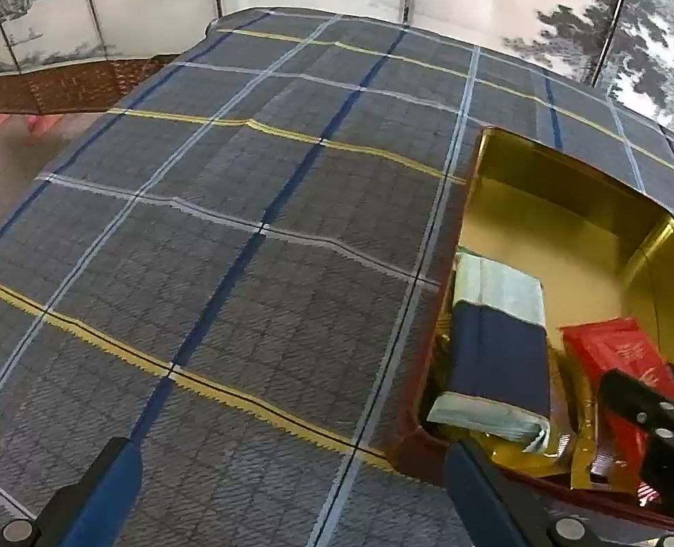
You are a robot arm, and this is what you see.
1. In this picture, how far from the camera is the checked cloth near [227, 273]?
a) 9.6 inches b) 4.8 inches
a
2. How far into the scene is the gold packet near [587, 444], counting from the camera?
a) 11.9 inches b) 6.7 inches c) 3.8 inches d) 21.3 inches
b
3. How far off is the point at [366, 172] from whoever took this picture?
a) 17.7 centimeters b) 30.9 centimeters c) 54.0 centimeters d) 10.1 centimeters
b
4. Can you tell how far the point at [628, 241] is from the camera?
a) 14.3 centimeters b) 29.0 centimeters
b
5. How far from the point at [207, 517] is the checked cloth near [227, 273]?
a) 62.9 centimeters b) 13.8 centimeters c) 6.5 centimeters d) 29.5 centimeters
b
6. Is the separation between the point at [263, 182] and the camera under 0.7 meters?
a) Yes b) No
a
